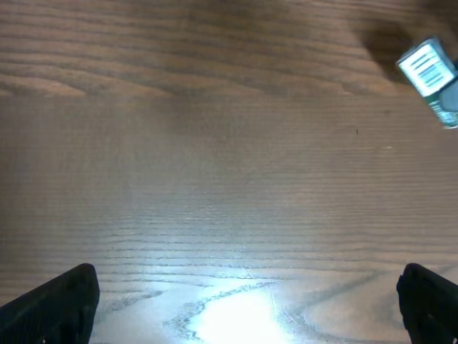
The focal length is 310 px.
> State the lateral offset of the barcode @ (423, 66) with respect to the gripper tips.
right: 5 inches
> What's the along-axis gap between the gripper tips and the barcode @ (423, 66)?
around 7 inches
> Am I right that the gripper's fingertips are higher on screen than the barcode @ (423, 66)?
no
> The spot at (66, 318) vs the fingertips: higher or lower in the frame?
lower
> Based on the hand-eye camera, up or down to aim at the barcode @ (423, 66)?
up
